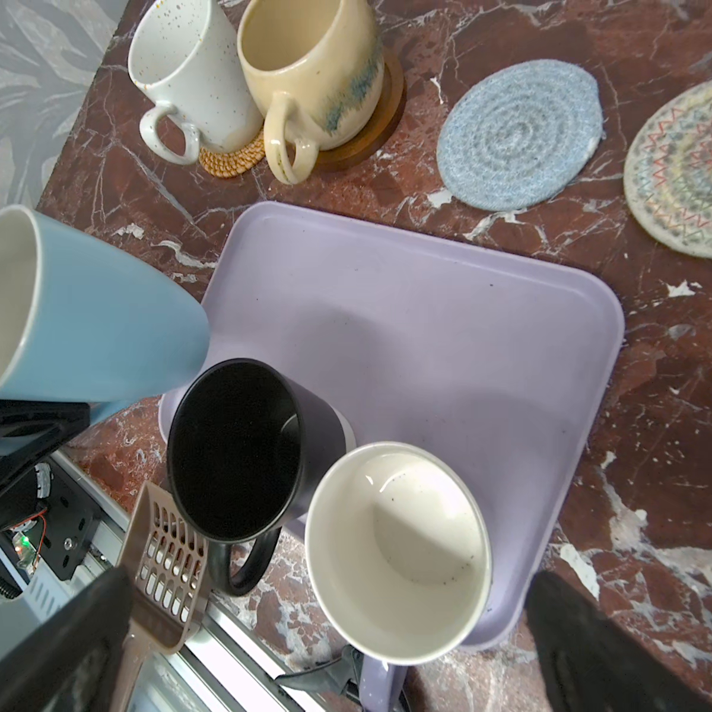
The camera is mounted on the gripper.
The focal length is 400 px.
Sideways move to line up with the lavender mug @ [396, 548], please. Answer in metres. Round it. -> right: 0.05
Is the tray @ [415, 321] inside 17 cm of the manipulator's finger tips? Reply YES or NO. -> NO
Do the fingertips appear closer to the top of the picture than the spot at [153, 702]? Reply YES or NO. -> YES
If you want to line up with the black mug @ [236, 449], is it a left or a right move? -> left
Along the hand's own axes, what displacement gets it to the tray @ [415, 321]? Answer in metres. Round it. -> right: 0.07, then down: 0.02, then forward: 0.21
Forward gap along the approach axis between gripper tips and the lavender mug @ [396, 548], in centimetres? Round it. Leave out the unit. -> 12
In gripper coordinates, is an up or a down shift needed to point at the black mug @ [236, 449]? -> down
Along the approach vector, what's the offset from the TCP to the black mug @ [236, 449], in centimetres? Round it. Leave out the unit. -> 15
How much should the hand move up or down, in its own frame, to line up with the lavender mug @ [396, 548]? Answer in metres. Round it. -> down: 0.13
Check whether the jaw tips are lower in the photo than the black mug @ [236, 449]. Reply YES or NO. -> YES
